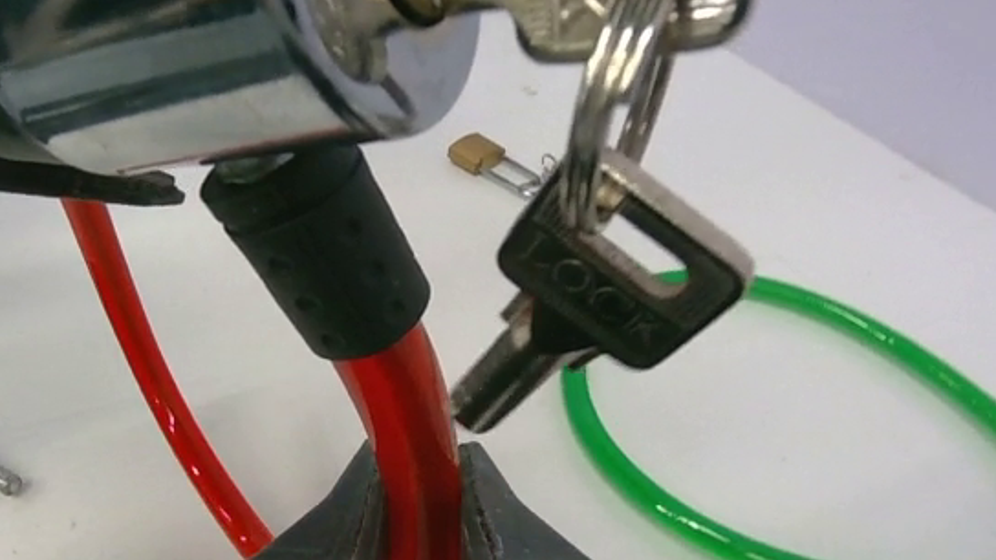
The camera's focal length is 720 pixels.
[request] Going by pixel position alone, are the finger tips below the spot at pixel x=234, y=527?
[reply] No.
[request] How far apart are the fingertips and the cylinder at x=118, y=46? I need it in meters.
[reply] 0.096 m.
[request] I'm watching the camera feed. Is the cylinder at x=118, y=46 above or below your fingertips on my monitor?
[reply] Above.
